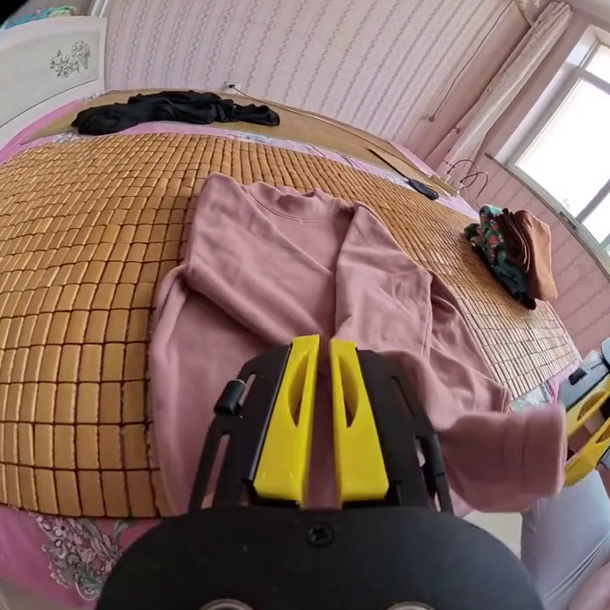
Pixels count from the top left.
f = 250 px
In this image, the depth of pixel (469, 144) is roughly 154.5 cm.
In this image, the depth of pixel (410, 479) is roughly 5.4 cm.
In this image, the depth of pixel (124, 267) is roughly 27.9 cm.
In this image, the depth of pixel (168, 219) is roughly 36.1 cm.
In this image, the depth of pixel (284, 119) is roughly 108.4 cm.
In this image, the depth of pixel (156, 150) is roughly 51.3 cm.
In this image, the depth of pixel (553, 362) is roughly 53.2 cm.
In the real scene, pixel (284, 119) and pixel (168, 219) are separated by 107.5 cm, point to point.
